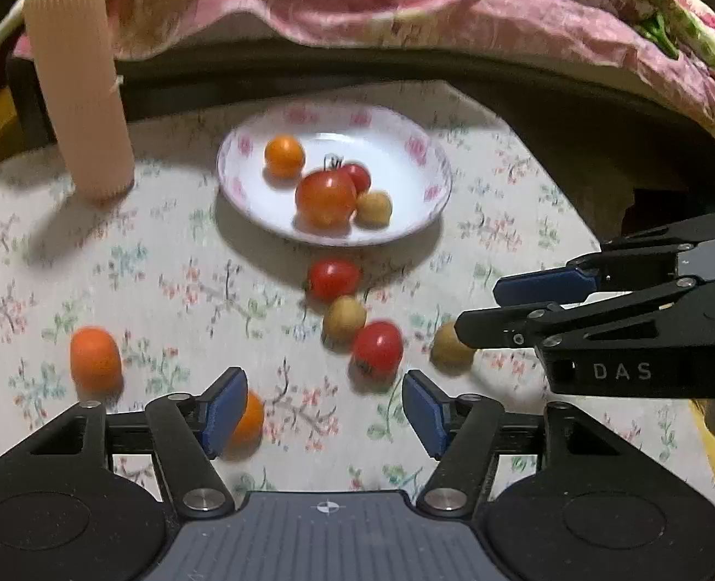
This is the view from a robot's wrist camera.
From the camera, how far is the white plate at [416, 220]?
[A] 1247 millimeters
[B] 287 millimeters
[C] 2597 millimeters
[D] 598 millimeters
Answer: [B] 287 millimeters
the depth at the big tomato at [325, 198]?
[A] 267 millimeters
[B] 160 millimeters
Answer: [A] 267 millimeters
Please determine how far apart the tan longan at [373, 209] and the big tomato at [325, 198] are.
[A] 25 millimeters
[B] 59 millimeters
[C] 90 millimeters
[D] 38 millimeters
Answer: [D] 38 millimeters
